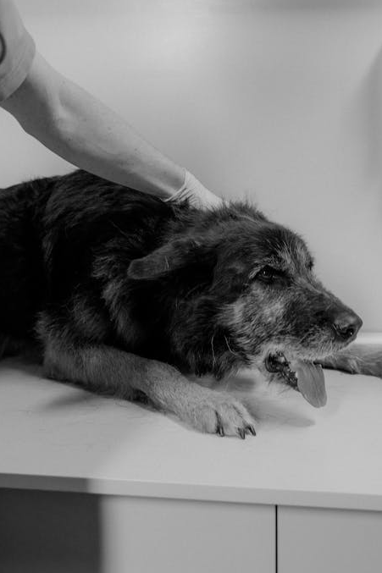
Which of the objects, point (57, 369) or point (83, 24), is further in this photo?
point (83, 24)

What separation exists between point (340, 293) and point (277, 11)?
2.07 ft

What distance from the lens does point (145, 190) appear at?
1.19m

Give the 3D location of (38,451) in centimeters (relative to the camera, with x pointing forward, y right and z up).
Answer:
(92, -20, -21)

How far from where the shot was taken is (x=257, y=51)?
4.88 ft

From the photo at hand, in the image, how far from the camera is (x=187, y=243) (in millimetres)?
1172

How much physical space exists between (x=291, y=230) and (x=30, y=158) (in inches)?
25.8

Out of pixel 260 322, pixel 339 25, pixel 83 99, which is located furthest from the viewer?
pixel 339 25

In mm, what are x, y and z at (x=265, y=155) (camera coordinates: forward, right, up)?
(1530, 166, 292)

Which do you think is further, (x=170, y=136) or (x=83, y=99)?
(x=170, y=136)

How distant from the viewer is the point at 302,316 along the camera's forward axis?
1.15 meters

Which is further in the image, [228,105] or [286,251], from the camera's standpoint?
[228,105]

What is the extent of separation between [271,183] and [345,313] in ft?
1.64

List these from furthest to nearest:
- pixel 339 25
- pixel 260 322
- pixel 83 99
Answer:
pixel 339 25, pixel 260 322, pixel 83 99

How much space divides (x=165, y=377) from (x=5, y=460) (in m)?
0.32

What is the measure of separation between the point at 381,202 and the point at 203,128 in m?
0.42

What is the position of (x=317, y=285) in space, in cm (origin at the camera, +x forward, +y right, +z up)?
(123, 22, 0)

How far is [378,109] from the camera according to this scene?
1477 millimetres

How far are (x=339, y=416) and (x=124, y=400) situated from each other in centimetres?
34

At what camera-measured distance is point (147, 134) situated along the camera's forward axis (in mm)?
1553

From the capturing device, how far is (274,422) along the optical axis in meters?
1.06

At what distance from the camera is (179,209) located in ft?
4.22

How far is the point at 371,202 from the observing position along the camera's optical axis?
151cm
